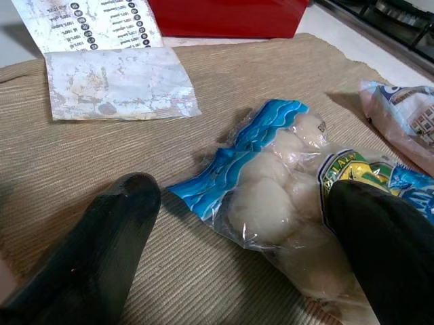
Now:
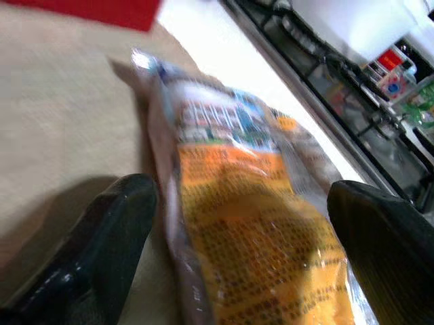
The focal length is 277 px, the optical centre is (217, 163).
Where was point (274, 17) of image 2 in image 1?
[370, 5]
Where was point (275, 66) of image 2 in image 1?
[379, 44]
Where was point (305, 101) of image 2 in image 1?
[413, 67]
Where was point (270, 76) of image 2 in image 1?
[377, 52]
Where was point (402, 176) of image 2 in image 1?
out of view
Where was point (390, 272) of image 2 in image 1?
on the gripper
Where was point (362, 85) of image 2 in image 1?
out of view
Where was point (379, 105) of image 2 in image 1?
out of view
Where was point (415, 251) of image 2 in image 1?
on the gripper
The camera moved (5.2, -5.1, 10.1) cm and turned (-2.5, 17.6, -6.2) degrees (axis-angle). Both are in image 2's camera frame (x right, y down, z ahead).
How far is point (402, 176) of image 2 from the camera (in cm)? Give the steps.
Same point in image 1: out of view, so can't triangulate
Estimated depth ≈ 31.4 cm
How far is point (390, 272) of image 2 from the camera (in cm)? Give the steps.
Same point in image 1: it moves with the camera, so can't triangulate
Estimated depth ≈ 6.7 cm
